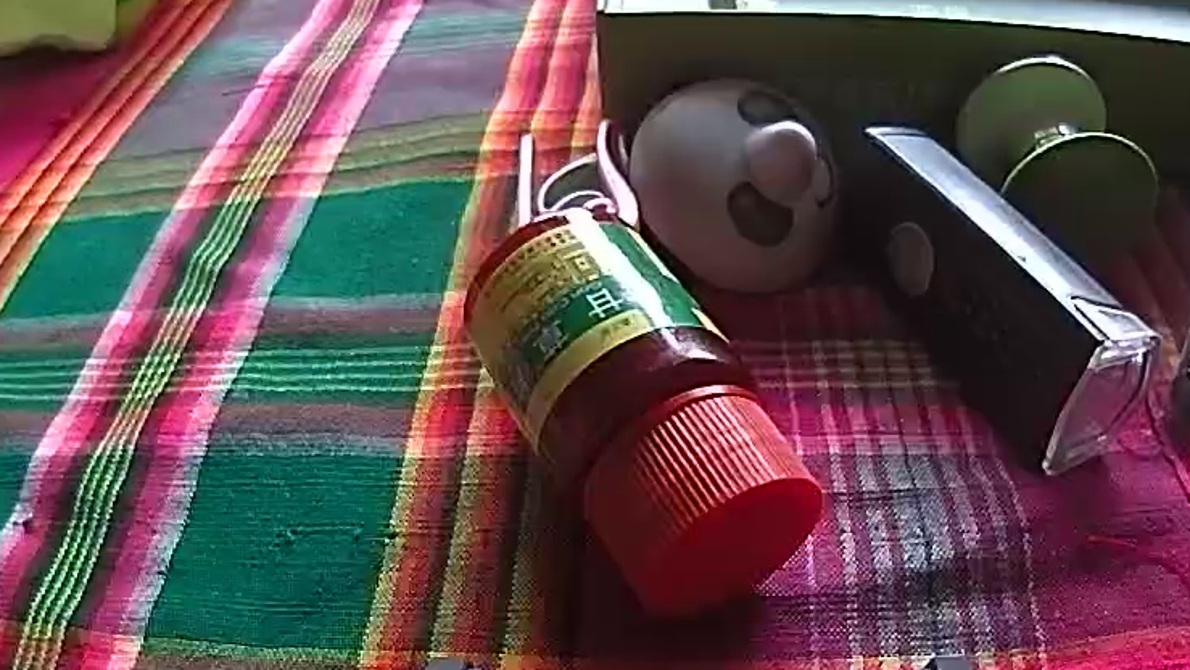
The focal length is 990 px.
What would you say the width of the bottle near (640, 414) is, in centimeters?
Around 2.9 cm
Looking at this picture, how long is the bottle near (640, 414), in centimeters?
Around 6.1 cm
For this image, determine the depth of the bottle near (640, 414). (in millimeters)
Around 124 mm
